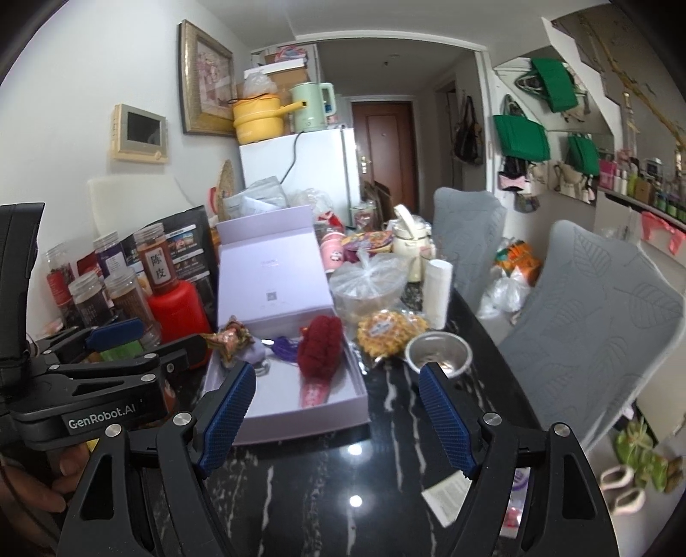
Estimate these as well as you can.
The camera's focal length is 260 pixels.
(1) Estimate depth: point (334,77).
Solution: 2183 mm
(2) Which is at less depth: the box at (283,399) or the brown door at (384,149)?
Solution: the box
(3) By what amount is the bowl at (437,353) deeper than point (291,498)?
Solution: 157 mm
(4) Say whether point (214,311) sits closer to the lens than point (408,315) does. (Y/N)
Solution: N
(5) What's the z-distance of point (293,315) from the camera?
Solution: 479 mm
